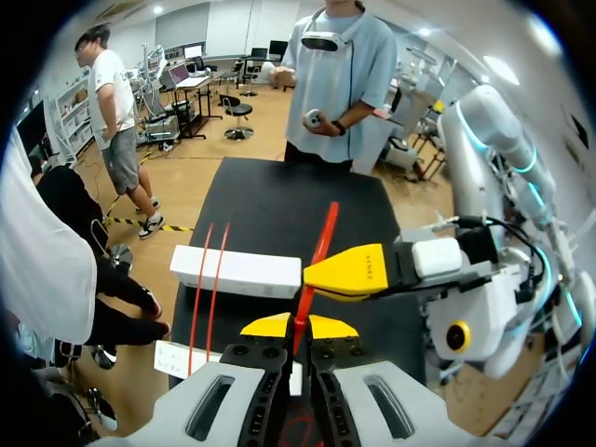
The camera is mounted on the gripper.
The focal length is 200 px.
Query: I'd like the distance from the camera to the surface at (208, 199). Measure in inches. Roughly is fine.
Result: 23 inches
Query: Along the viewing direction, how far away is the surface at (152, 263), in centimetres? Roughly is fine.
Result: 114 centimetres
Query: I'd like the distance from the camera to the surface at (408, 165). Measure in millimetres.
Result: 2204 millimetres
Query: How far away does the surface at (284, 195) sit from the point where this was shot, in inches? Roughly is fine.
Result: 26 inches
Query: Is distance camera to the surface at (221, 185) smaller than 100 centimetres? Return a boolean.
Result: true
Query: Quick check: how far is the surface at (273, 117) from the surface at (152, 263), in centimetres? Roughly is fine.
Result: 249 centimetres
